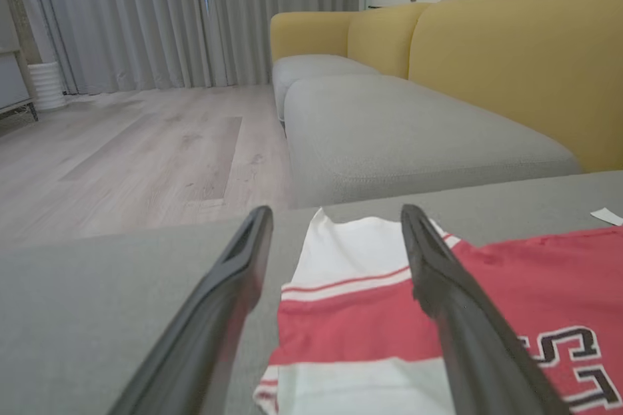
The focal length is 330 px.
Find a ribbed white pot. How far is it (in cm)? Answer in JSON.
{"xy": [45, 74], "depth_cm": 238.6}
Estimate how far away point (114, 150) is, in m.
1.680
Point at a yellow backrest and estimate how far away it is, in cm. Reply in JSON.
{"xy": [614, 62], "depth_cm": 62.1}
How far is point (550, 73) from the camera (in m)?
0.773
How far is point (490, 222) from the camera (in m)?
0.347
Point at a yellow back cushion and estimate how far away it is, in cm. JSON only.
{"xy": [380, 26], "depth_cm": 186.5}
